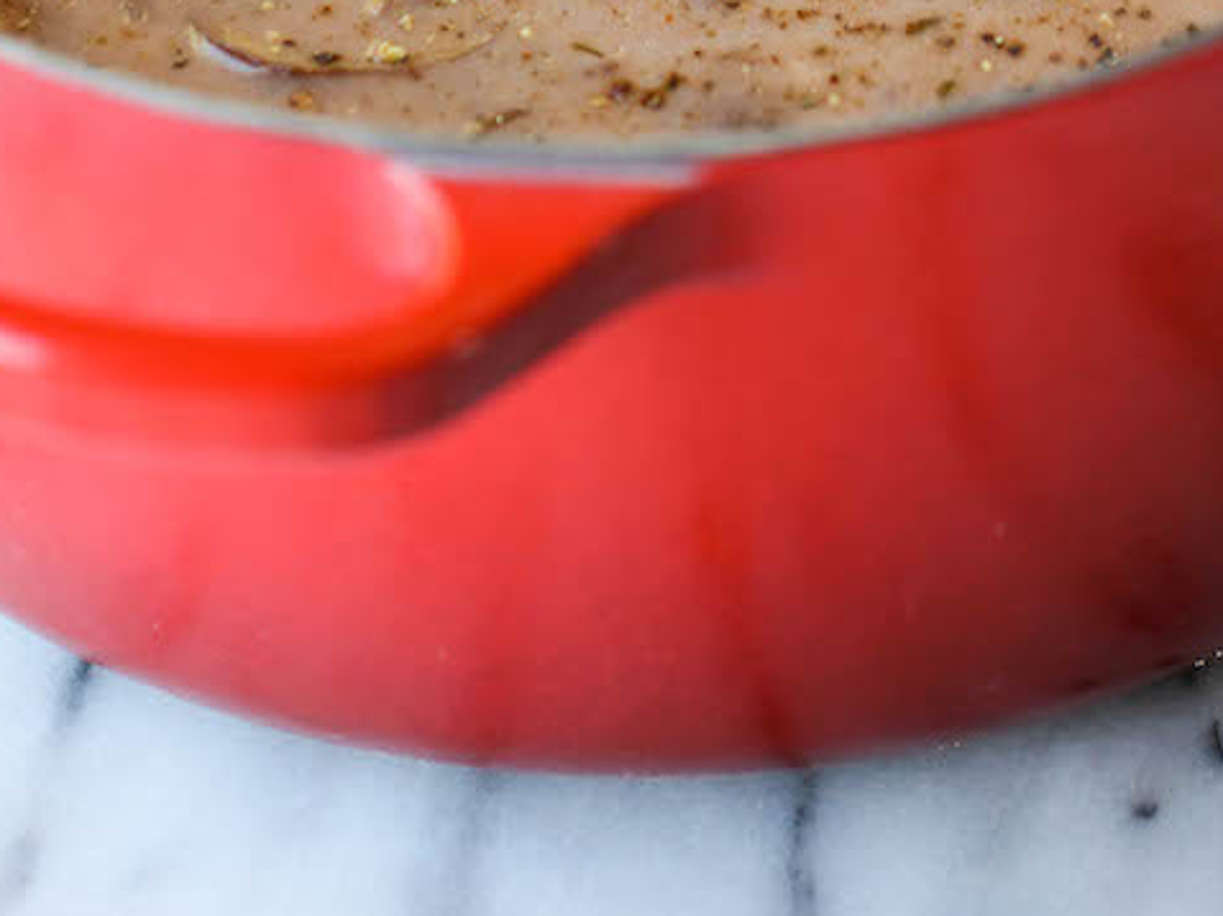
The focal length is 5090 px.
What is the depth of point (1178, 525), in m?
0.583
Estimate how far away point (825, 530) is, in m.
0.566
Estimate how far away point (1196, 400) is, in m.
0.569
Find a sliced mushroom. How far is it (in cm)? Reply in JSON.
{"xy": [326, 57], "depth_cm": 62.4}
